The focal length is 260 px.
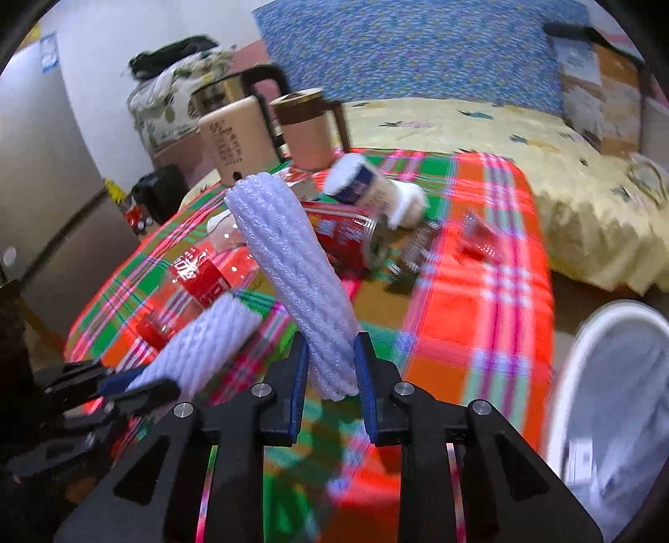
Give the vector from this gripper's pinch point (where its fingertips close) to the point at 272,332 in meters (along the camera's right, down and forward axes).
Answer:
(-0.044, 0.007, 0.067)

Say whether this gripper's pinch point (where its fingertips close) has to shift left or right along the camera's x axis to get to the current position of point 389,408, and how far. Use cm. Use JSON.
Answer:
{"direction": "right", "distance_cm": 1.8}

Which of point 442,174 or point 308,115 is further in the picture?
point 308,115

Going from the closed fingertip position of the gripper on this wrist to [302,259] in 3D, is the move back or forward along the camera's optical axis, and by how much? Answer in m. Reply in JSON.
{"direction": "back", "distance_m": 0.023}

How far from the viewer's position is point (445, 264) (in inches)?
7.89

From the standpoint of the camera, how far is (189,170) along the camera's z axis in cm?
106.5

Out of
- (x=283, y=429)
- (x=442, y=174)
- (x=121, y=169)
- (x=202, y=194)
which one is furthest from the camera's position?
(x=121, y=169)

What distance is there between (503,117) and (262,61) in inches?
53.92

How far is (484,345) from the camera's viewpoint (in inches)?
5.67

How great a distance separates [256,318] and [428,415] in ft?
0.403

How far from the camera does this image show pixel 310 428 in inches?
5.41

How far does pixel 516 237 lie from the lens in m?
0.199

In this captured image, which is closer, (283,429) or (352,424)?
(283,429)

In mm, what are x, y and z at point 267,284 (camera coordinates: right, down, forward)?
(-56, 6, 237)

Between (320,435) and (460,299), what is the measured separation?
13.5 centimetres

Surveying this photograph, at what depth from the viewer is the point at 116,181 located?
936mm

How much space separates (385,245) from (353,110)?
1.149 meters

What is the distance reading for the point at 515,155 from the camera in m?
0.482

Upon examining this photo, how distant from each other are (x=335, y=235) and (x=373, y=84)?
137.3cm

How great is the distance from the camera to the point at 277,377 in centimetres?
8.5

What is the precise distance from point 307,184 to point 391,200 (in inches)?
5.06

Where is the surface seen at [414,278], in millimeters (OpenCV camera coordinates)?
(71, 1, 199)

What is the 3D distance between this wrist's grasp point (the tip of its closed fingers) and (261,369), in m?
0.073

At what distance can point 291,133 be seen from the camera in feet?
1.198

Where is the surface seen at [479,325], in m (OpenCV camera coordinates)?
(0.107, 0.033, 0.155)

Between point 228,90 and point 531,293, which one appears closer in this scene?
point 531,293

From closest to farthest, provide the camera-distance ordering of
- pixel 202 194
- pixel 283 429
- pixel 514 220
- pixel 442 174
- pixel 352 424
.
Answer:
pixel 283 429 < pixel 352 424 < pixel 514 220 < pixel 442 174 < pixel 202 194
